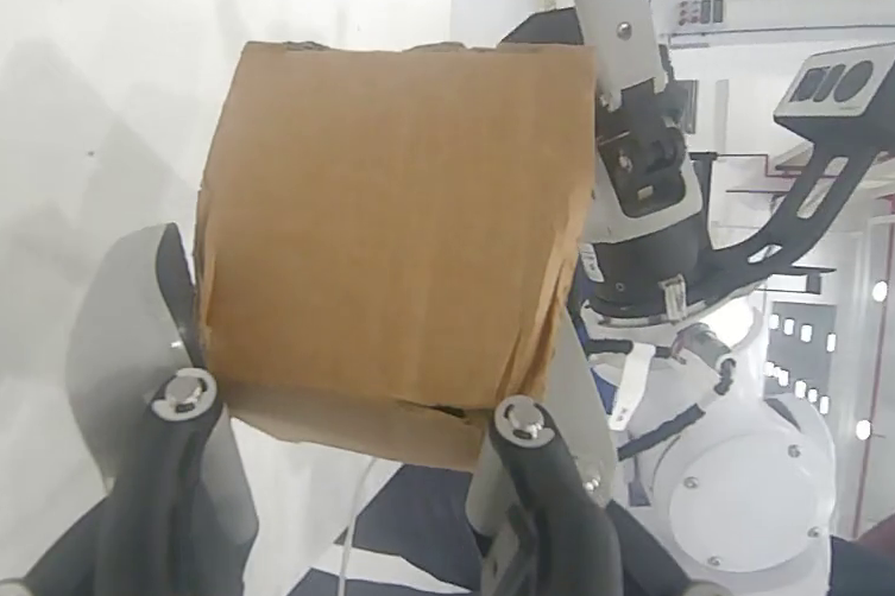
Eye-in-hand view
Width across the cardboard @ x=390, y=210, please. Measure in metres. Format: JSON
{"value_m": 0.075}
